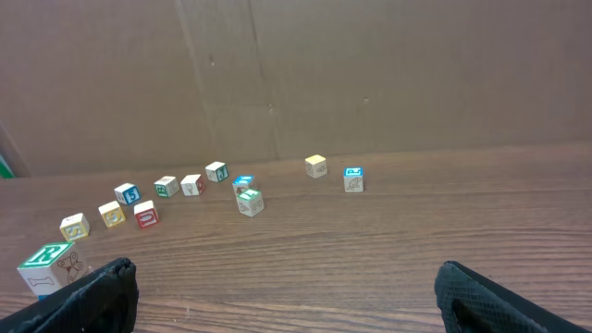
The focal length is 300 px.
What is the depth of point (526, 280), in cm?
29.3
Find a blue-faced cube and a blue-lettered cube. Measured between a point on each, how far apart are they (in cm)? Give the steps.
Blue-faced cube: at (352, 172), depth ≈ 49.1 cm
Blue-lettered cube: at (243, 183), depth ≈ 51.4 cm
Gap across the image ≈ 18.3 cm
Depth gap = 51.4 − 49.1 = 2.3 cm
Total distance = √(gap across the image² + depth gap²) = √(18.3² + 2.3²) = 18.4 cm
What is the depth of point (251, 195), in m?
0.470
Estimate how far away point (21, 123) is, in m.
0.797
